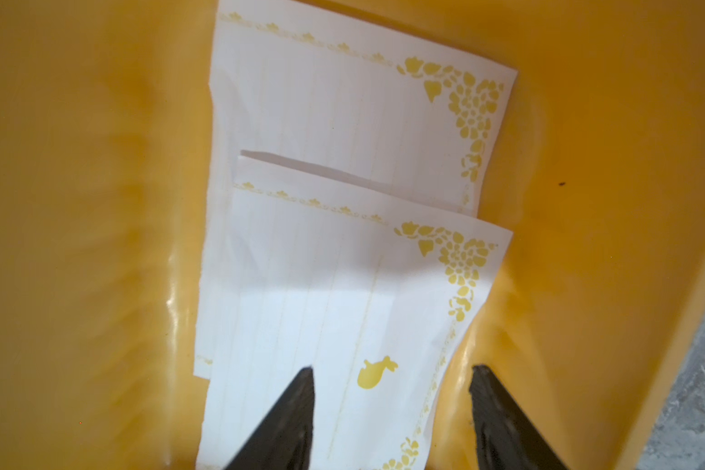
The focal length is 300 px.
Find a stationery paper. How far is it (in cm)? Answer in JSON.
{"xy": [361, 274], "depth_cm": 11.9}
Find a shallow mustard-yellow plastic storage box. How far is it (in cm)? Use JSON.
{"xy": [64, 422], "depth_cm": 9.6}
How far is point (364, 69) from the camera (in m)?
0.102
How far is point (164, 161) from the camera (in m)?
0.108
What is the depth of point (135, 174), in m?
0.103
